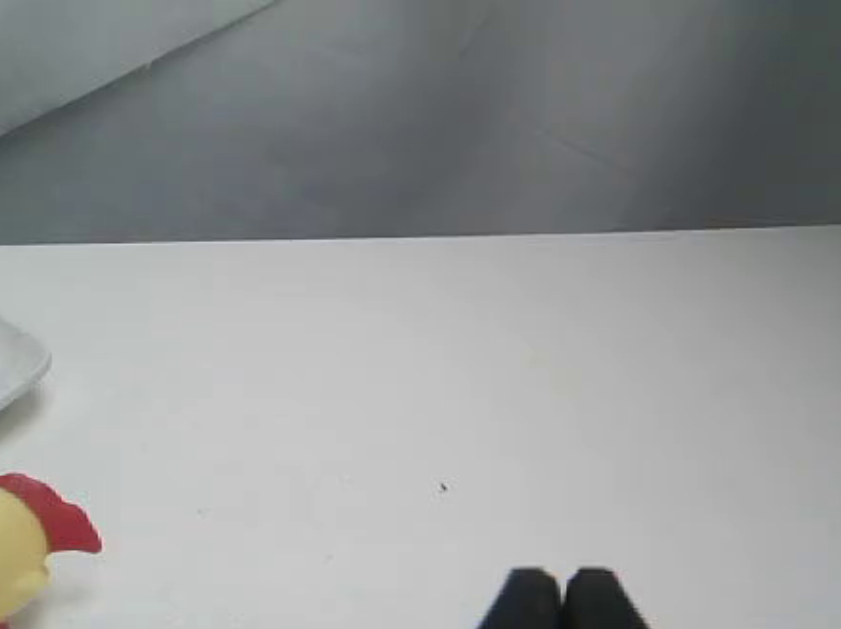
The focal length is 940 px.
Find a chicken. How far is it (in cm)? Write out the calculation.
Position in the image: (2, 522)
Edges: (19, 474), (19, 608)
Size in pixels = 608 - 474 = 134 px
Actual size: about 4.8 cm
Distance = focal length * actual size / size in pixels = 940 * 4.8 / 134 = 33.7 cm
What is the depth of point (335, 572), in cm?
38.6
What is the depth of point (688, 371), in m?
0.52
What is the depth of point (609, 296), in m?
0.59
